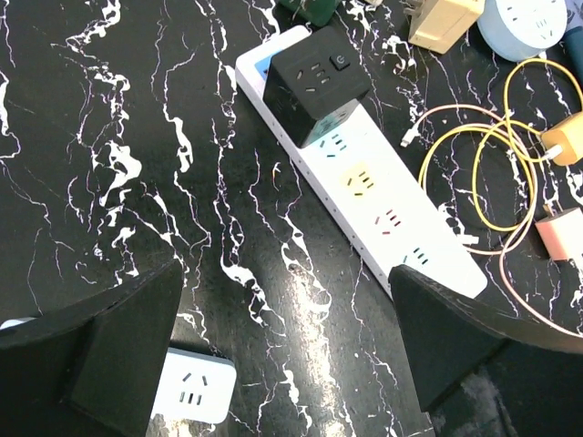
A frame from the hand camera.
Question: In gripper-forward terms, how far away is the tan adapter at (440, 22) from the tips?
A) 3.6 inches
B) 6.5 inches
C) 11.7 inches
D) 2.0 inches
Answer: C

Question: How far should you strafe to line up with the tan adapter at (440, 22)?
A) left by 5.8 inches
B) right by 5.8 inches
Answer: B

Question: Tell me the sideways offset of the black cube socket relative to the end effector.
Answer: right by 0.7 inches

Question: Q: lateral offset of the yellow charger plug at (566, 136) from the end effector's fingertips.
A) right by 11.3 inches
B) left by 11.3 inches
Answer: A

